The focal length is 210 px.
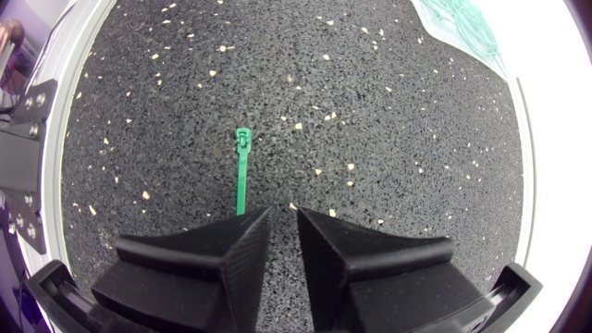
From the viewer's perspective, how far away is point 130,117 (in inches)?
4.75

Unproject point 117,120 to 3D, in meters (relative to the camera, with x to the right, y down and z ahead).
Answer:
(-0.128, -0.027, 0.119)

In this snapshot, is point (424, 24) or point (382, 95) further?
point (424, 24)

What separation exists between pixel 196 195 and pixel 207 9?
0.152 metres

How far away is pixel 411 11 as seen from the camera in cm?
16.8

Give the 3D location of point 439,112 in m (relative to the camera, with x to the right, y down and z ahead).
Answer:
(0.137, -0.039, 0.150)

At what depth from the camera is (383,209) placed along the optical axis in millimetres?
132

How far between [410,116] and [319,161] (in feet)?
0.282

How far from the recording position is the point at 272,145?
129 mm

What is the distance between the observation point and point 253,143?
0.128 m

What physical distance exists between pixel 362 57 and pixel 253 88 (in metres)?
0.089

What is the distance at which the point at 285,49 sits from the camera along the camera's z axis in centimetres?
14.0

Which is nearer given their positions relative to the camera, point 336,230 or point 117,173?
point 336,230

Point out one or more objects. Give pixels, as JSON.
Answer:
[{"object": "thin straight green cable tie", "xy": [240, 176]}]

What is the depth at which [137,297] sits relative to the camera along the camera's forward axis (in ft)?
0.087

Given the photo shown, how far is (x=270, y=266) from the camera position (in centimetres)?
11.9

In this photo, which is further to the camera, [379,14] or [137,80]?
[379,14]

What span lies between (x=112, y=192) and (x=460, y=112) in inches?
12.25
